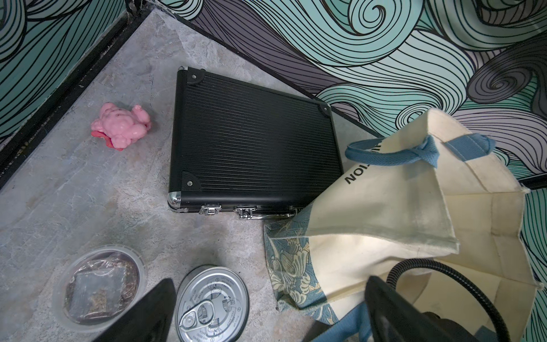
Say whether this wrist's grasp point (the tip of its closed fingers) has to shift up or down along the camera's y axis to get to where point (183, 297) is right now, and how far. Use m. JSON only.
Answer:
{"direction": "down", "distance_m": 0.061}

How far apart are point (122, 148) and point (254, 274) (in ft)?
0.834

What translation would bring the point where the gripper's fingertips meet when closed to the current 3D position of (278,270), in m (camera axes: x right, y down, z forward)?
(0.013, 0.081, 0.186)

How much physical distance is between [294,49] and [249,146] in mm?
283

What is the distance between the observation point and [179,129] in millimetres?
255

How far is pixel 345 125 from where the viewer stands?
51.0 centimetres

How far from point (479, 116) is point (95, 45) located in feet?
2.851

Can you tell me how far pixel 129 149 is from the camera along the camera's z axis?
27.7 cm

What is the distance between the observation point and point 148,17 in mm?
364

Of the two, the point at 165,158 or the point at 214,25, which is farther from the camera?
the point at 214,25

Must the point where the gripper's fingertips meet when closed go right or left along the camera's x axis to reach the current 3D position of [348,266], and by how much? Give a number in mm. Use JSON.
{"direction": "right", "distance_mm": 84}

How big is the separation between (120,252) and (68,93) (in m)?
0.254

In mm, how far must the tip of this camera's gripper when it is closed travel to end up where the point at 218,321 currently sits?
140

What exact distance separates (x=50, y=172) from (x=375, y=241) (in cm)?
38.0

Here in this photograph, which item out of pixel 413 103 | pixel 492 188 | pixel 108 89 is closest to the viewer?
pixel 492 188

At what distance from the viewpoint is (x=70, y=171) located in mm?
242

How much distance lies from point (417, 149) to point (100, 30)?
529 millimetres

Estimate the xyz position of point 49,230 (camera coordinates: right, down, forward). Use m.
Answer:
(-0.252, 0.060, 0.218)

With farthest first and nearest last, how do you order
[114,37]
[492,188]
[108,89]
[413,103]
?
[413,103] → [114,37] → [108,89] → [492,188]

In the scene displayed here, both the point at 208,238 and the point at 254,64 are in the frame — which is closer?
the point at 208,238

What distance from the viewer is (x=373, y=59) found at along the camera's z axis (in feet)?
1.397

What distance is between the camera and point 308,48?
0.431 meters

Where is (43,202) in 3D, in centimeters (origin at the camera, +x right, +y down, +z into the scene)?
(-26.6, 3.0, 22.4)

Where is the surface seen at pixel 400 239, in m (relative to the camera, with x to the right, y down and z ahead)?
(0.111, 0.052, 0.163)

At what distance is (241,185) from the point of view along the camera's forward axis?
0.874ft

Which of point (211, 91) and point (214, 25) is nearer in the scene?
point (211, 91)

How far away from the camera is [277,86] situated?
1.478 ft
